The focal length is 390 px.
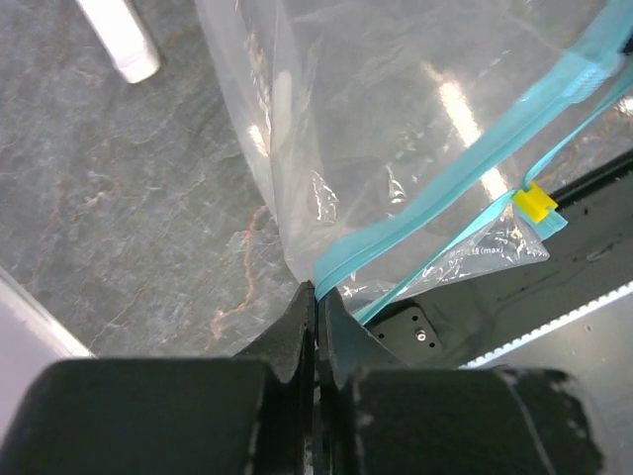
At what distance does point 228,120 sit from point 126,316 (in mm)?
233

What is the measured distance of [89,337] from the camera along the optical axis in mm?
413

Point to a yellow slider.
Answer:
(534,203)

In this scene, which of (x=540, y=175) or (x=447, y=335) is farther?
(x=447, y=335)

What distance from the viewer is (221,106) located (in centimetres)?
32.9

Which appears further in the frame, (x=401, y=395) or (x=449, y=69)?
(x=449, y=69)

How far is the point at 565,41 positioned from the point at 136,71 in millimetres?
345

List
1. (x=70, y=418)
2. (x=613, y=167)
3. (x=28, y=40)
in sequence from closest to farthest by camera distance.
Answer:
(x=70, y=418) → (x=28, y=40) → (x=613, y=167)

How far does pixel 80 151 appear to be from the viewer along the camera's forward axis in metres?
0.341

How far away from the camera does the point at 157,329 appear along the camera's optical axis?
41.0 cm

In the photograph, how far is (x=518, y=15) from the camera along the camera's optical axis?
30.7 cm

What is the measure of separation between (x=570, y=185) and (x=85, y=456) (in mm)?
422

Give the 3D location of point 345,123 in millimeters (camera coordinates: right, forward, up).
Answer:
(20, 334, 100)

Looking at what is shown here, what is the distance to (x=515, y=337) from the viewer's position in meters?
0.419

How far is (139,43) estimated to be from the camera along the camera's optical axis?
291mm

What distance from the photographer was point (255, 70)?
0.317 meters

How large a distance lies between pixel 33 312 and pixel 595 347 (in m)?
0.609

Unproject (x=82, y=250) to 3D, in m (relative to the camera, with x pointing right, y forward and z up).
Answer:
(-0.234, 0.376, -0.011)
